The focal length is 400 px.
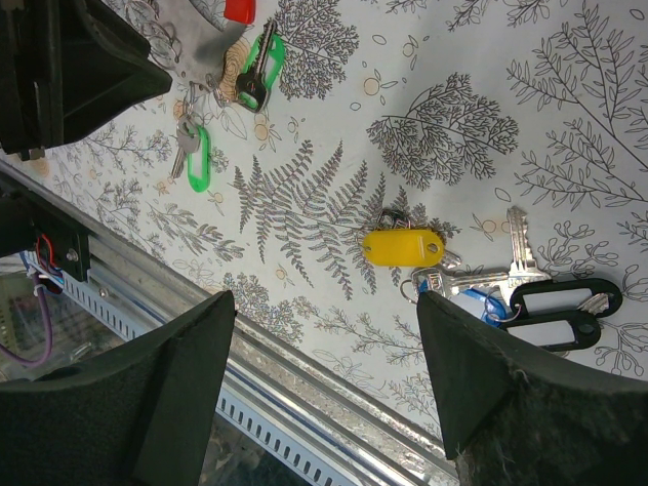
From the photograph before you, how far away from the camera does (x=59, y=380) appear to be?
2.60 inches

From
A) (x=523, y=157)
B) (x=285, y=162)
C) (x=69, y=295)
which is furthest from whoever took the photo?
(x=69, y=295)

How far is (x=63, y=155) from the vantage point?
391mm

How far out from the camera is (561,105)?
0.17 m

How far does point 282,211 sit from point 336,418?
0.551ft

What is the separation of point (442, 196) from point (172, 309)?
0.28 meters

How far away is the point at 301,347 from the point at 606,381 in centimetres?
25.4

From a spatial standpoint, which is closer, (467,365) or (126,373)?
(126,373)

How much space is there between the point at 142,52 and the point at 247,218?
0.12 m

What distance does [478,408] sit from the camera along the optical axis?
91mm

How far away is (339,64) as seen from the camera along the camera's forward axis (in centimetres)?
21.7

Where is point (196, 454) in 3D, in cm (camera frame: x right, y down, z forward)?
(-3.4, 5.7, 10.7)

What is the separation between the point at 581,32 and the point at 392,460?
0.949 ft

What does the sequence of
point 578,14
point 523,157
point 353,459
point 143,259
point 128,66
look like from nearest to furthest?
1. point 578,14
2. point 523,157
3. point 128,66
4. point 353,459
5. point 143,259

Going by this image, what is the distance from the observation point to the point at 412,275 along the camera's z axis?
0.768ft

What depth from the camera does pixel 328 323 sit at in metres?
0.28

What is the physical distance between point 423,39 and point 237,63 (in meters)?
0.12

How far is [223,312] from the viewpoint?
0.13 metres

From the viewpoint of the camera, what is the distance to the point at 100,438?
6.3cm

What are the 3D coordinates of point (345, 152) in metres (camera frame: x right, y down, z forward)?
(0.012, -0.052, 0.233)

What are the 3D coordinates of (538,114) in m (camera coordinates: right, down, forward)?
(0.096, -0.057, 0.177)

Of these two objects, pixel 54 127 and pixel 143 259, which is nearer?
pixel 54 127

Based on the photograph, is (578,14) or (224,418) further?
(224,418)
